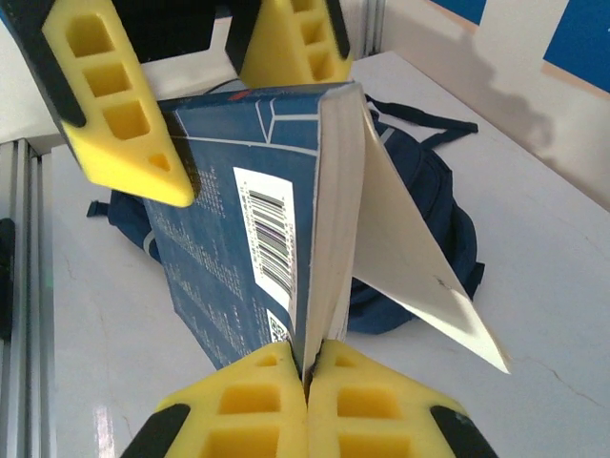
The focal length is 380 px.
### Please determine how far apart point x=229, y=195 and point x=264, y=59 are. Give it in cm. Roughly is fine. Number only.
8

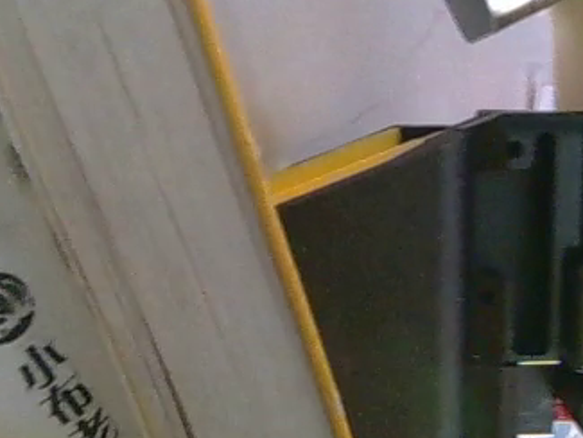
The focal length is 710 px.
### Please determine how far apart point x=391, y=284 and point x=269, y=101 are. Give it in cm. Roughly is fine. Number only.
10

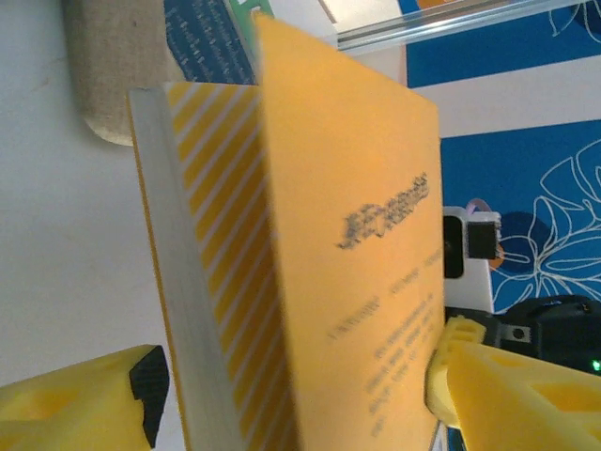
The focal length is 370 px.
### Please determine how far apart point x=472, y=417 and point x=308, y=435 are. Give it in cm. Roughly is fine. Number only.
4

